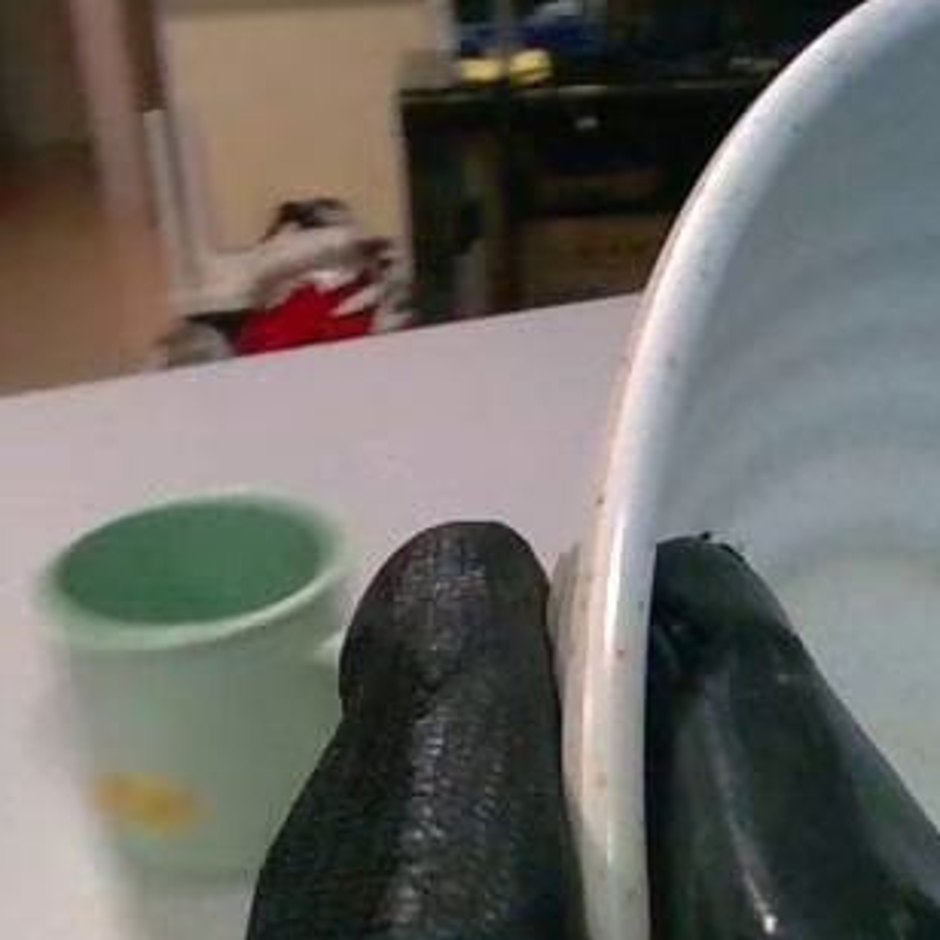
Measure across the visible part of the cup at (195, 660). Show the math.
Physical span ≈ 10.3 cm
Edges: (195, 498), (195, 880)
Span in pixels = 880 - 498 = 382 px
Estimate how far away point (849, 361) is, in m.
0.128
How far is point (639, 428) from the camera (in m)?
0.075
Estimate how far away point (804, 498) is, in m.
0.131
